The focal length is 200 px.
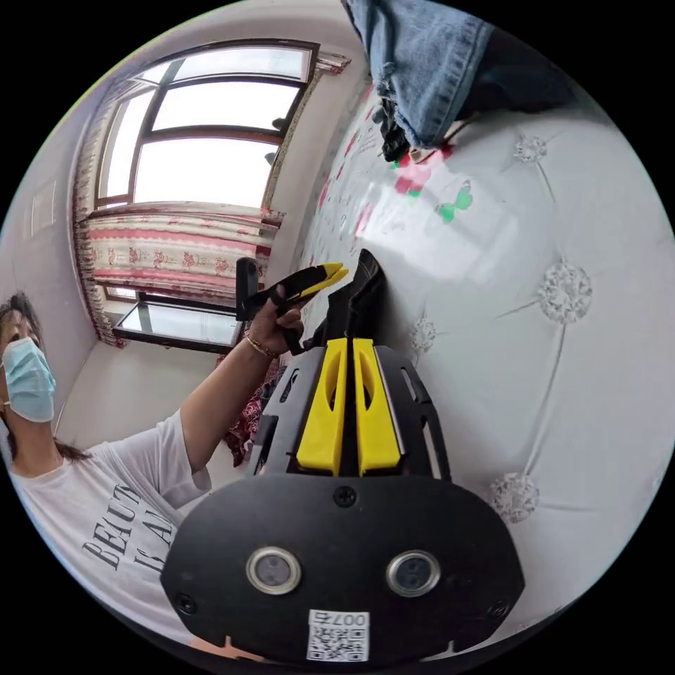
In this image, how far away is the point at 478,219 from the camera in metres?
0.131

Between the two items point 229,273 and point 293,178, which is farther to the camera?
point 229,273

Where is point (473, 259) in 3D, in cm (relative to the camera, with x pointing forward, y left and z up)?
(13.9, -11.6, 7.4)

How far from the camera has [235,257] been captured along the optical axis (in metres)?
1.544

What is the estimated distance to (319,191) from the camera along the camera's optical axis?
124.1 centimetres

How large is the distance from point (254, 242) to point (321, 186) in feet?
2.377

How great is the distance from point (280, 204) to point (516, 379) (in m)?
1.828

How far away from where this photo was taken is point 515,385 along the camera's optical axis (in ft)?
0.319

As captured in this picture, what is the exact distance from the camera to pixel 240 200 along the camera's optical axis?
1.416 meters

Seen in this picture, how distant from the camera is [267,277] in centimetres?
175.9

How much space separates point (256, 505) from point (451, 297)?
19.4 cm

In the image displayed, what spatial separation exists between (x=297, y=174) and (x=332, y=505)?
1.870 meters

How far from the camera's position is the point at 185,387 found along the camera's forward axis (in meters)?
1.767

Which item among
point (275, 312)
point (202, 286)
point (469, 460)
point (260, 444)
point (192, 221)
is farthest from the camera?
point (202, 286)

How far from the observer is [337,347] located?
0.112 meters

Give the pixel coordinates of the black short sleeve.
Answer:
(362, 295)

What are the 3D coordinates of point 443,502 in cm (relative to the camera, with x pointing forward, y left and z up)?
(4.0, -2.9, -4.3)

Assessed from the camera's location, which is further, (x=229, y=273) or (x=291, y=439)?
(x=229, y=273)
